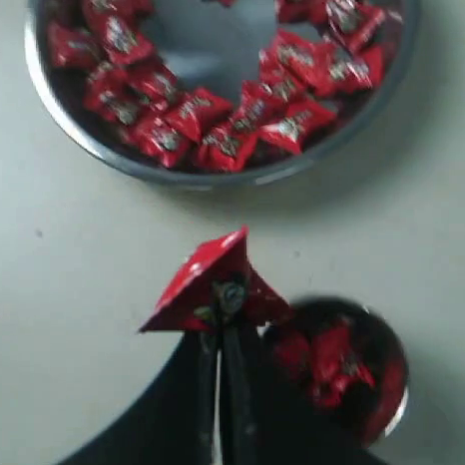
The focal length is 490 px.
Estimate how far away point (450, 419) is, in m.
0.27
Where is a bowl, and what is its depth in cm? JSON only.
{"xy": [209, 42], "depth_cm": 33.1}
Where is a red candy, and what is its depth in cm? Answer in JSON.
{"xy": [202, 109], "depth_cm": 30.2}
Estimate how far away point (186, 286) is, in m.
0.10
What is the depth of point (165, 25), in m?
0.34
